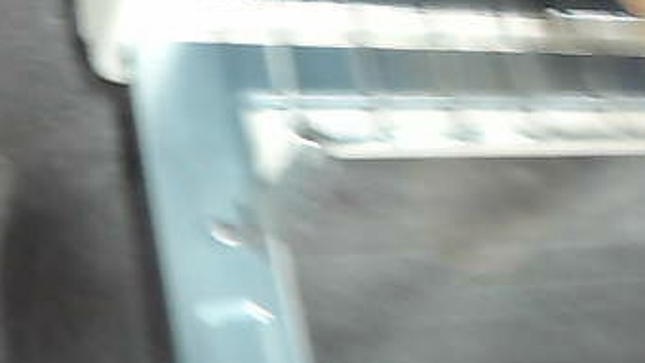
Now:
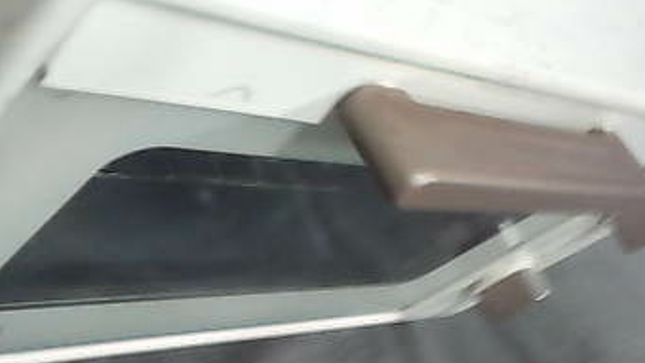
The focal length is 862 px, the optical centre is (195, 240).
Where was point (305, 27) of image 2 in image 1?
out of view
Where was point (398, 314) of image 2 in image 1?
out of view
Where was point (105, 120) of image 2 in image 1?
out of view
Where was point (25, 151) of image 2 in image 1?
out of view
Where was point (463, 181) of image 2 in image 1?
out of view
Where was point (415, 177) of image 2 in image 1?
out of view
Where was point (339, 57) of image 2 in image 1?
out of view
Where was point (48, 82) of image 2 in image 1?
out of view
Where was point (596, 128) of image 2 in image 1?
out of view
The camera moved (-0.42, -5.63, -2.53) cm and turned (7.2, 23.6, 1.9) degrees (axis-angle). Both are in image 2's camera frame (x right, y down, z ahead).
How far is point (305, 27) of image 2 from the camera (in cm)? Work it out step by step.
In image 1: out of view, so can't triangulate
Depth by eye ~ 15.9 cm
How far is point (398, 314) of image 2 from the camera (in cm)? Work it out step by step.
In image 1: out of view, so can't triangulate
Depth by eye ~ 44.5 cm
